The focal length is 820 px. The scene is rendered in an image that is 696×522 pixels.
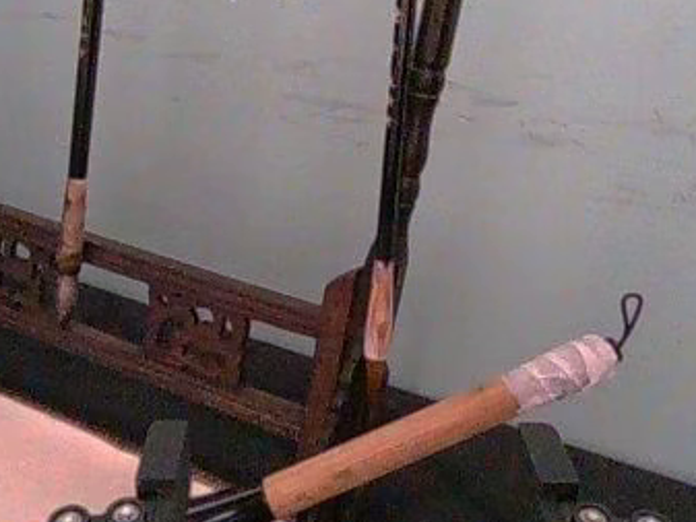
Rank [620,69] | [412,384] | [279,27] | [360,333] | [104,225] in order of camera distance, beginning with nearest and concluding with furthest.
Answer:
[360,333] < [620,69] < [279,27] < [412,384] < [104,225]

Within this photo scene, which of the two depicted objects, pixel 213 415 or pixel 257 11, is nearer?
pixel 213 415

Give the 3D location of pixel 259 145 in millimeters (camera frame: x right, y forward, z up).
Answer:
(-55, 497, 72)

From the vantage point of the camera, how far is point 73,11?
20.38 inches

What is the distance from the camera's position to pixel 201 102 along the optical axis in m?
0.503

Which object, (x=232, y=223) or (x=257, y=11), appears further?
(x=232, y=223)

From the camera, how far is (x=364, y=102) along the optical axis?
0.465 m

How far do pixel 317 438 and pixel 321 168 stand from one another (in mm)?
203

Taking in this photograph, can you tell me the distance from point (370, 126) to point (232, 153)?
0.094m

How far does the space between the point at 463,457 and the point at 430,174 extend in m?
0.155

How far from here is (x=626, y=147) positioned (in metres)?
0.422

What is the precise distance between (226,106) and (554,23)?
202mm

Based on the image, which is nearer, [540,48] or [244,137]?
[540,48]

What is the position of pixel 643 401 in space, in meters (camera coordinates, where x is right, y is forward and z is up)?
(0.161, 0.458, -0.076)

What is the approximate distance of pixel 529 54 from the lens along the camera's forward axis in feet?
1.397

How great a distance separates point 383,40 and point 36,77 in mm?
252

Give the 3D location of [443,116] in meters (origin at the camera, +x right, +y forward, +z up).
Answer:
(0.053, 0.452, 0.081)

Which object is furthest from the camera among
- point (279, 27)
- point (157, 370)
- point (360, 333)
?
point (279, 27)

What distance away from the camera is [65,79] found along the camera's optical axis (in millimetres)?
535

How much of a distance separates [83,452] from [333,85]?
0.240 meters

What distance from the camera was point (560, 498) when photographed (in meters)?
0.149

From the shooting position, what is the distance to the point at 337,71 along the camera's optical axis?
46.6 centimetres

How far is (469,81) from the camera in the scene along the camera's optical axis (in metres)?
0.441
